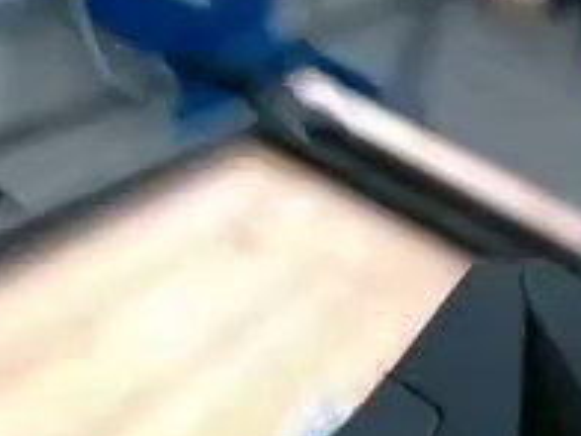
> Please compute the straight-line distance between point x=330, y=390 and point x=351, y=209.
1. 18 inches
2. 13 inches
3. 9 inches
4. 6 inches
3.
> What's the depth to point x=128, y=78?
1. 111 inches
2. 54 inches
1.
> Distance, point x=460, y=330 to point x=283, y=327?
1. 11 inches
2. 43 inches
3. 22 inches
3.
> From the camera, how far is point x=460, y=330?
1. 3 inches
2. 12 inches
3. 6 inches
1.
> Which object has the greater depth, point x=182, y=28 or point x=351, y=209?
1. point x=351, y=209
2. point x=182, y=28
2.
> From where this photo was taken, how far away is point x=330, y=390?
1. 49 inches
2. 103 inches
3. 11 inches
4. 23 inches
4.
> Depth estimate for point x=392, y=206, please.
1. 32 inches
2. 55 inches
1.
> In three-dimensional space, how far apart are point x=182, y=28 and point x=392, y=206?
1. 52 inches
2. 88 inches
2.
